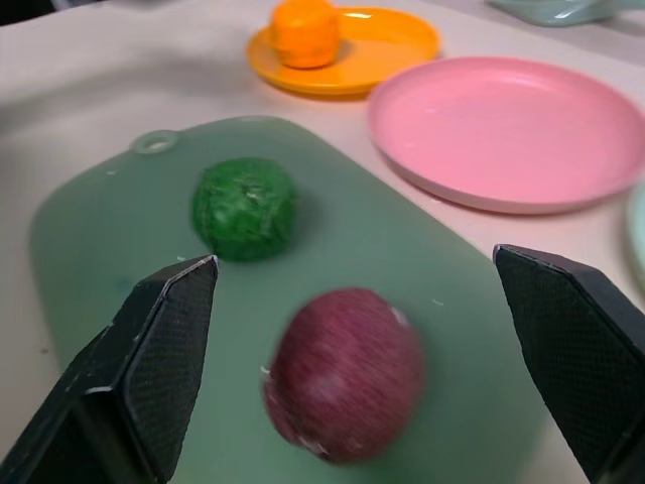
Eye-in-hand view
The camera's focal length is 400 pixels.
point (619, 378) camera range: 0.061 m.
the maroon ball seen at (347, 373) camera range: 0.127 m.
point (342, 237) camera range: 0.242 m.
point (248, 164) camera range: 0.211 m.
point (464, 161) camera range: 0.286 m.
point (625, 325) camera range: 0.062 m.
